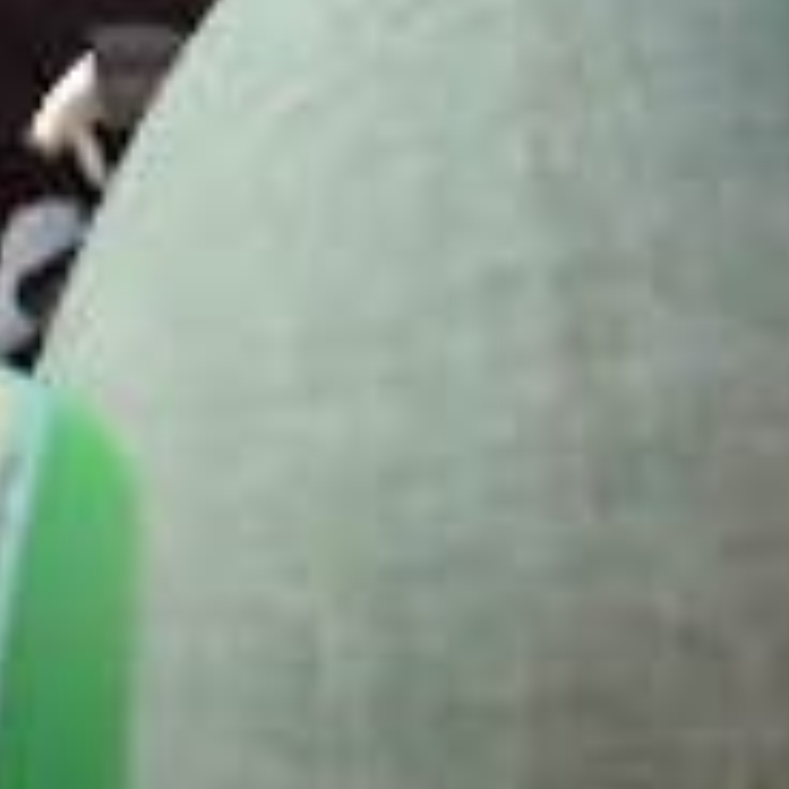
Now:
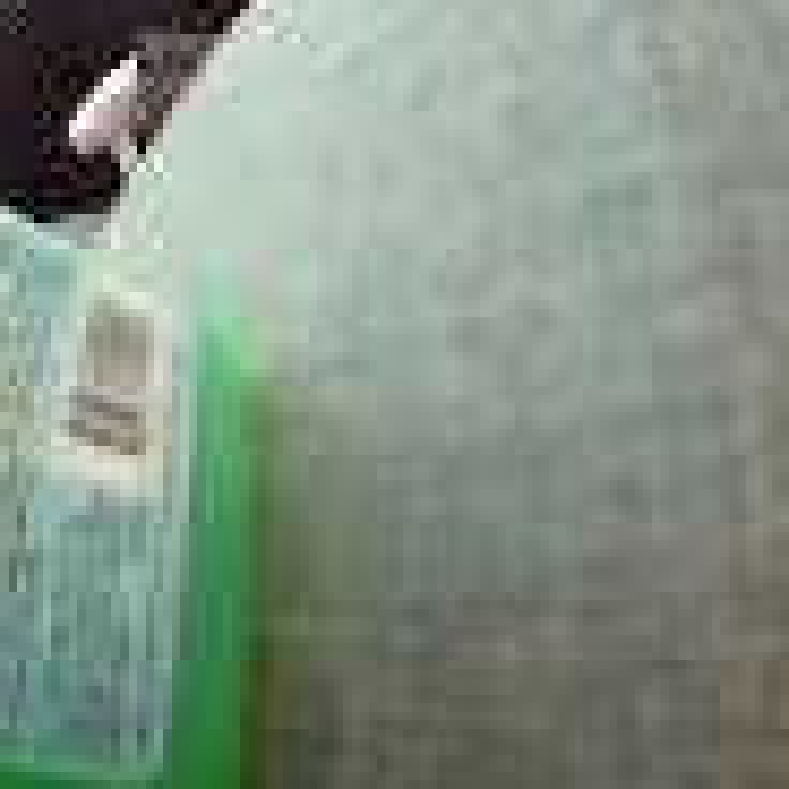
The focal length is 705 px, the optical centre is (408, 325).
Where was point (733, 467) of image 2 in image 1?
[564, 476]
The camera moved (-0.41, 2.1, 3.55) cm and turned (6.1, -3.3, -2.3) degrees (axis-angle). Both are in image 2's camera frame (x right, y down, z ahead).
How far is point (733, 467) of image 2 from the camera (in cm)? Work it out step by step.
Same point in image 1: (564, 476)
Lens distortion: too large to triangulate
Depth ≈ 6.6 cm
